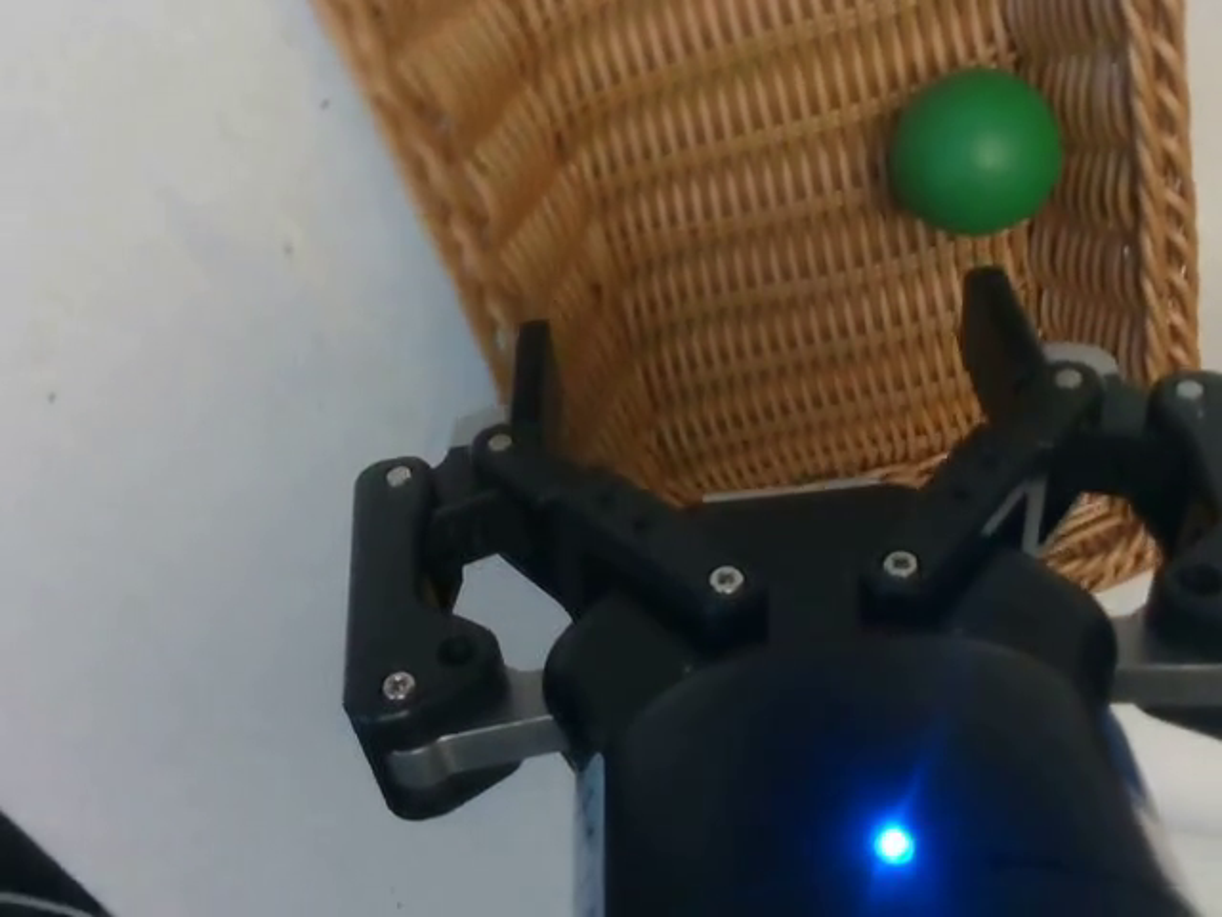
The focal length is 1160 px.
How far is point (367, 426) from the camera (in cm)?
42.3
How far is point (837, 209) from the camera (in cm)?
35.1
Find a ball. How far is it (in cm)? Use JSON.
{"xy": [978, 153], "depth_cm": 30.9}
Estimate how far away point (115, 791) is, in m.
0.56
